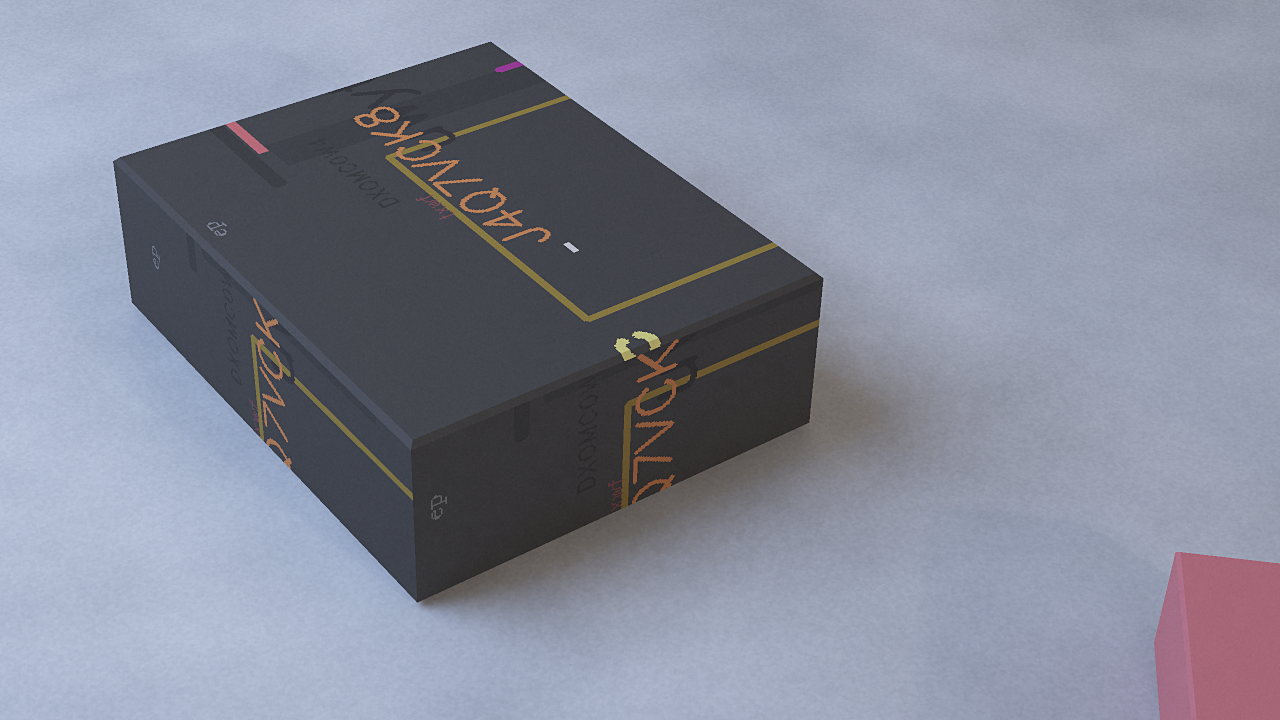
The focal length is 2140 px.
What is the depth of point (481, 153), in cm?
32.2
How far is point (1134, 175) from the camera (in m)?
0.375
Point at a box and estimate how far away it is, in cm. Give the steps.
Position in the image: (466, 308)
Edge pixels: (225, 399), (692, 185)
Apparent span = √((692 − 225)² + (399 − 185)²) = 514 px
Real span ≈ 7.5 cm
Depth = focal length × real span / apparent span = 2140 × 7.5 / 514 = 31.2 cm
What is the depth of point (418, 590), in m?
0.279
